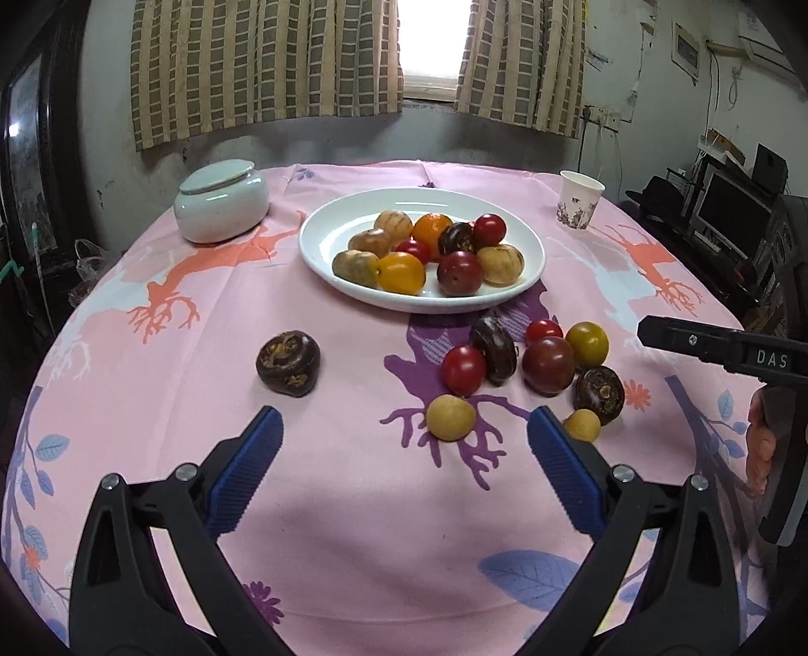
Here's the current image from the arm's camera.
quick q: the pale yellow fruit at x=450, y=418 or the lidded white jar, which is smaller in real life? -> The pale yellow fruit.
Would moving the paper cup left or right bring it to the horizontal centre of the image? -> Left.
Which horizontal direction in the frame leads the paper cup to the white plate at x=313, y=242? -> Left.
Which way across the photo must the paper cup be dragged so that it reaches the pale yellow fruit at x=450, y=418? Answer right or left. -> Left.
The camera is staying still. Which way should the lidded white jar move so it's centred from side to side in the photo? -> Right.
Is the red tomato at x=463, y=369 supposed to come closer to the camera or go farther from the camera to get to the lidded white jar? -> Farther.
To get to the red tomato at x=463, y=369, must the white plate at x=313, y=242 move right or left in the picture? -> Right.
